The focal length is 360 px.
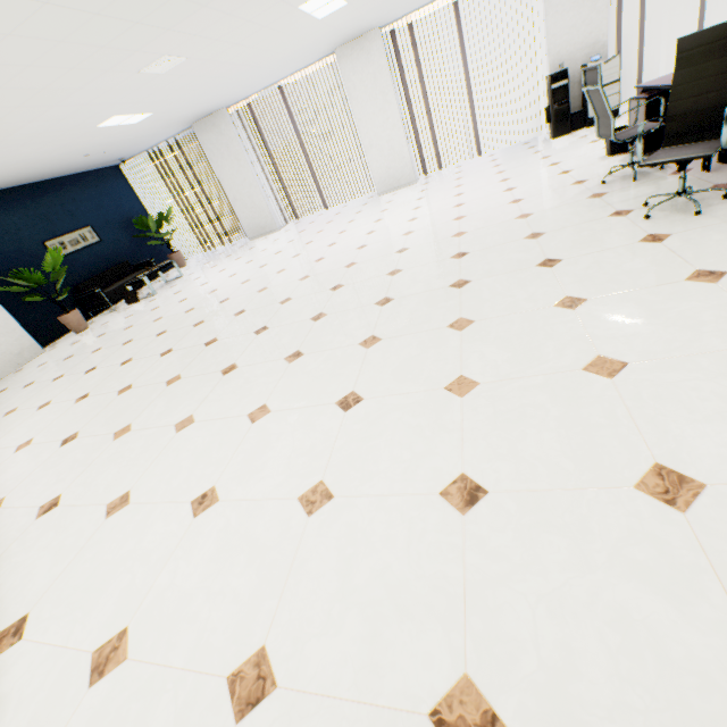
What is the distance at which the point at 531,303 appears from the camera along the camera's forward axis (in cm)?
269

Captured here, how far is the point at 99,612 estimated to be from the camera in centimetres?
176

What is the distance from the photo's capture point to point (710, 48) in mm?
2762

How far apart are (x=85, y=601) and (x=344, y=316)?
9.12ft

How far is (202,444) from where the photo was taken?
2.65m

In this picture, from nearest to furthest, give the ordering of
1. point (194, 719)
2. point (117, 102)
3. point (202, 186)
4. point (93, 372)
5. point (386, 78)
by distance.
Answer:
point (194, 719)
point (93, 372)
point (117, 102)
point (386, 78)
point (202, 186)

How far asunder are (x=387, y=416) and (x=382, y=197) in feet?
26.3

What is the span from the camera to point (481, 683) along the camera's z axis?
42.7 inches

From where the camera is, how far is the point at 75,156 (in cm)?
748

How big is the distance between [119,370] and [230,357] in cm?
201

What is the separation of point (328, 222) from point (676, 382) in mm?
8044

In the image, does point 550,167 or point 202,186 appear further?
point 202,186

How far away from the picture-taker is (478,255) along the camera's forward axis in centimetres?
380

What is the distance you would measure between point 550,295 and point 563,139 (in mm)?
6435

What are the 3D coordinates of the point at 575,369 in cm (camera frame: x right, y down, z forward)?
(116, 3, 199)

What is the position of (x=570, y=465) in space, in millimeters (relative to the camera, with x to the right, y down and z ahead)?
(884, 433, 1550)

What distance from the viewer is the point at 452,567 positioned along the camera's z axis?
1377mm

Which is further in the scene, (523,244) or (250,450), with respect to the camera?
(523,244)

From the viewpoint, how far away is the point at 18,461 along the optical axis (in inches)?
138

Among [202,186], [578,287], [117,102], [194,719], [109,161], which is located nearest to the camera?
[194,719]

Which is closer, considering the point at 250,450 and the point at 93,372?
the point at 250,450

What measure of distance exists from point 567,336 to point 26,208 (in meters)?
10.9

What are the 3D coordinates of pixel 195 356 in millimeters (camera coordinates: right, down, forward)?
(-1950, -86, 4230)
